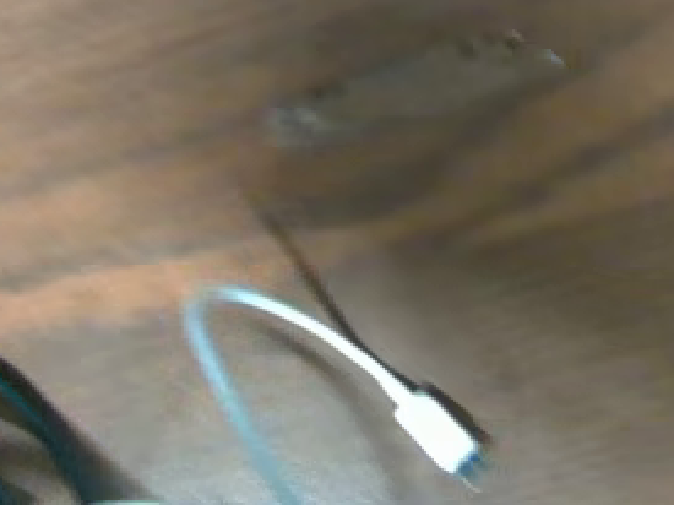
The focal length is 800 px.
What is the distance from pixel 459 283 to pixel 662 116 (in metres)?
0.070

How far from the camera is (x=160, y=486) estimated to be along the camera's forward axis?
0.687ft

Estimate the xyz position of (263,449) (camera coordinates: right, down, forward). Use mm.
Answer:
(-19, 51, 208)

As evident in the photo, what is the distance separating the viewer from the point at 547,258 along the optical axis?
0.688 feet

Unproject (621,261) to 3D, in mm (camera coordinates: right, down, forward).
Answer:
(73, 2, 208)

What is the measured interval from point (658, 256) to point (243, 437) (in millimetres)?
117

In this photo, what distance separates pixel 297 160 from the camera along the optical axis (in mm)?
217

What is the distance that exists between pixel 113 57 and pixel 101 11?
0.015 m

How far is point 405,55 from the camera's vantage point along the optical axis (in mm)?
219

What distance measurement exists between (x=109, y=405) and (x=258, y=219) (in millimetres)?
64

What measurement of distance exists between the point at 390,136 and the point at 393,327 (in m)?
0.052

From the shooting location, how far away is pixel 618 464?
0.664 ft

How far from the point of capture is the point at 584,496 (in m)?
0.202

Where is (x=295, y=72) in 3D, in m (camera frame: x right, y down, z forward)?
(-0.012, -0.050, 0.221)

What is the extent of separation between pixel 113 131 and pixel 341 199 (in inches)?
2.67

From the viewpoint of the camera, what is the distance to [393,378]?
208 mm

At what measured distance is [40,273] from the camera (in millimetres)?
218

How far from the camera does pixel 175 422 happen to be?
211 millimetres
